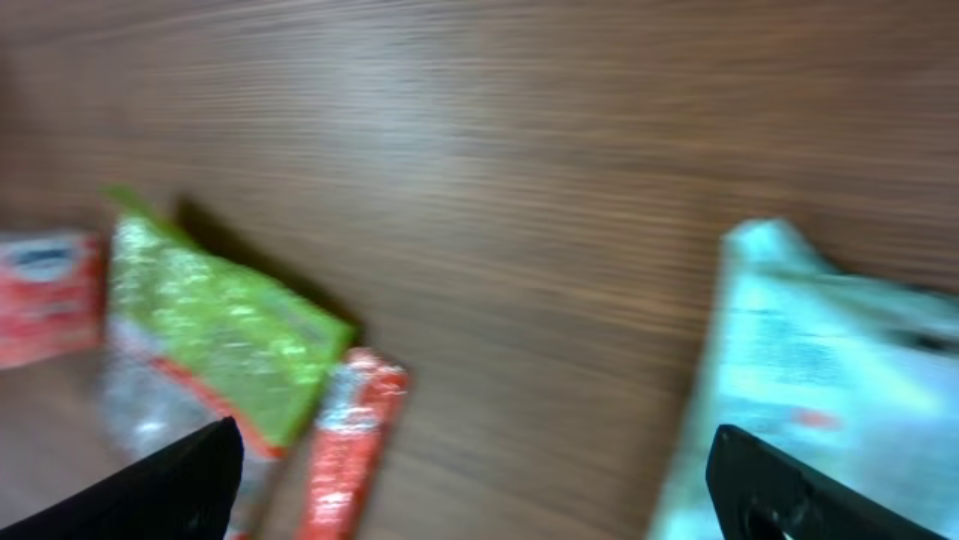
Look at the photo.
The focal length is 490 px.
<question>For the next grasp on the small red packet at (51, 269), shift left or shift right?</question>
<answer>My answer: left.</answer>
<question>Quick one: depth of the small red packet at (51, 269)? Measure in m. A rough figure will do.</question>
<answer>0.28 m.</answer>
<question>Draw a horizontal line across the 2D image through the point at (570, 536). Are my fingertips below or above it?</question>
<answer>In the 2D image, the fingertips are above the point at (570, 536).</answer>
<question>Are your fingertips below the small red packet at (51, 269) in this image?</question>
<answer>Yes.</answer>
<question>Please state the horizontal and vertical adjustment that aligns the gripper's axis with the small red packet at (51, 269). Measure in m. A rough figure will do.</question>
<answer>It's 0.24 m to the left and 0.04 m down in the gripper's frame.</answer>
